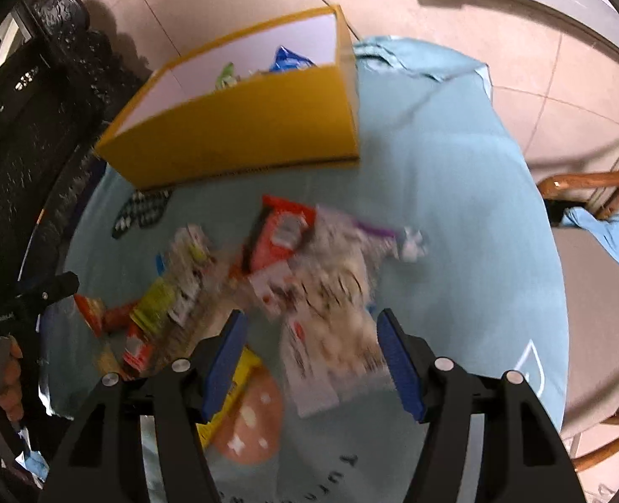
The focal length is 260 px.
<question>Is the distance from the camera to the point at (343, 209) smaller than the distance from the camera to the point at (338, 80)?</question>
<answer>No</answer>
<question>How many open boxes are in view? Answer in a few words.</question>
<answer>One open box.</answer>
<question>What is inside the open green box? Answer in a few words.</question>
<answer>The box is yellow-orange; it holds small packets.</answer>
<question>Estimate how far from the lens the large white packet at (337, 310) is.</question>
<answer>~0.162 meters</answer>
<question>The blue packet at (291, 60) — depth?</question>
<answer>~0.219 meters</answer>
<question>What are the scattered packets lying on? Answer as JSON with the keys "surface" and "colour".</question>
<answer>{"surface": "cloth", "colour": "blue"}</answer>
